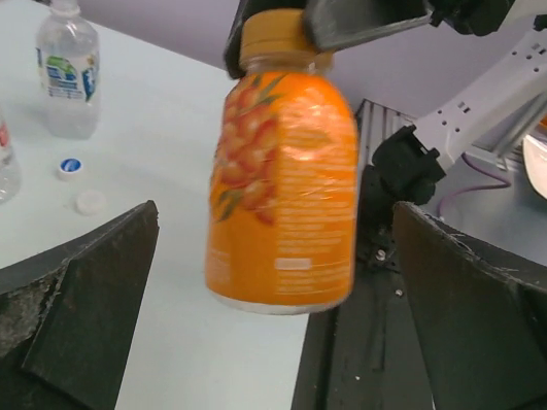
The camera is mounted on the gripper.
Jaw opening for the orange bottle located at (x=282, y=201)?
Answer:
Roughly 5.7 cm.
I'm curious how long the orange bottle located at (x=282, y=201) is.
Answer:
Roughly 12.0 cm.
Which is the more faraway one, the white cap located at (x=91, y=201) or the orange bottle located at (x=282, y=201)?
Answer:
The white cap.
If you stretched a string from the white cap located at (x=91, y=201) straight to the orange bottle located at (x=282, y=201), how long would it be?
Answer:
Roughly 43.2 cm.
